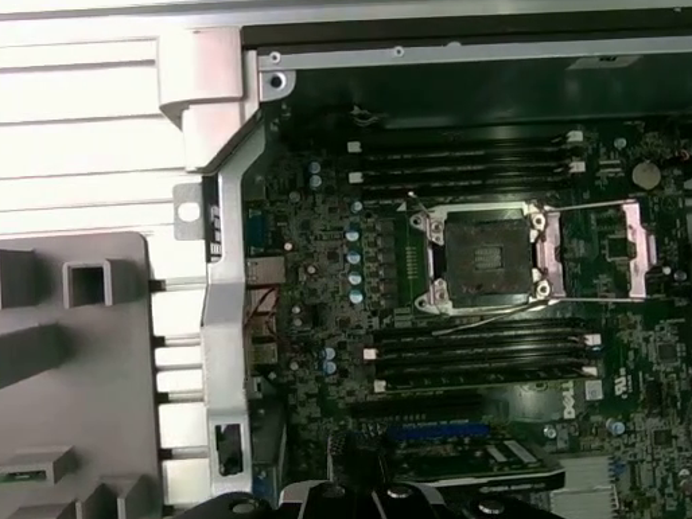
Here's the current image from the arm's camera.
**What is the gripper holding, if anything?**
Can't tell; the fingertips are too dark to see clearly

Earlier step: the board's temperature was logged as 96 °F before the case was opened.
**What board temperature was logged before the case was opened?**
96 °F

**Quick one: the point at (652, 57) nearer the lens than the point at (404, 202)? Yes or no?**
yes

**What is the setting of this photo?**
It looks down into an open computer case with a green circuit board inside, next to a white ridged surface.

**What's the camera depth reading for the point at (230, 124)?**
21.1cm

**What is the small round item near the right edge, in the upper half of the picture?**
A coin-shaped battery

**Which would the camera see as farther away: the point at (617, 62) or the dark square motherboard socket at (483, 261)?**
the dark square motherboard socket at (483, 261)

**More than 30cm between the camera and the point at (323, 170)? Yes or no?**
yes

